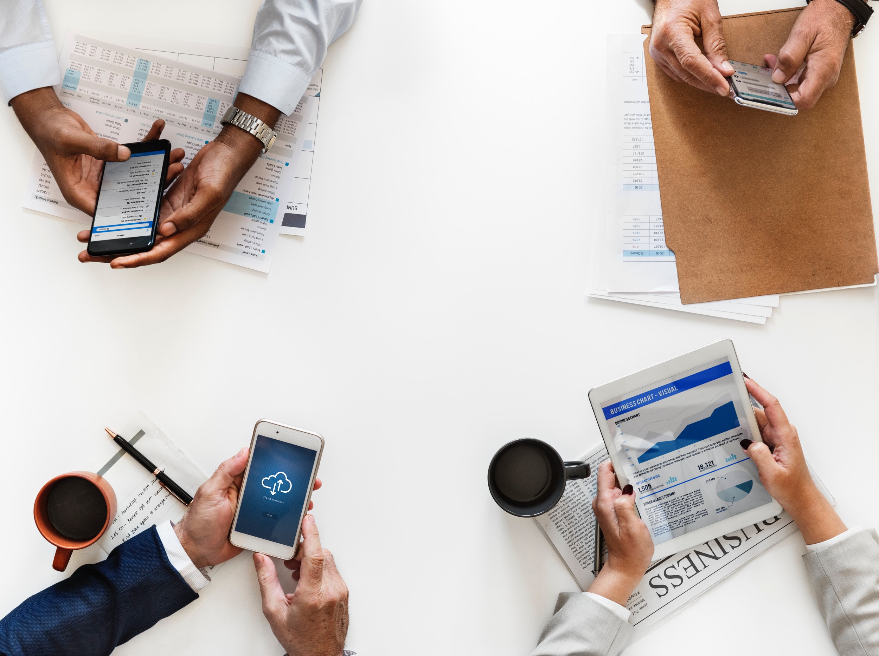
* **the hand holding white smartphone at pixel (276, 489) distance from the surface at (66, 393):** 27.3 centimeters
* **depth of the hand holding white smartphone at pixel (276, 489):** 71.5 centimeters
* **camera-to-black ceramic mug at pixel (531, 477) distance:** 73.1 centimeters
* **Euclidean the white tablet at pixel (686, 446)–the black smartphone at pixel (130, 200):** 65.2 centimeters
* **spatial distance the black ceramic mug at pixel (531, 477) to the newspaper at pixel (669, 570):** 19.3 centimeters
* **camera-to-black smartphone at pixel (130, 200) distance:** 72.3 centimeters
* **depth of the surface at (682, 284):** 77.0 centimeters
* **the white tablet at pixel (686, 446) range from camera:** 71.4 centimeters
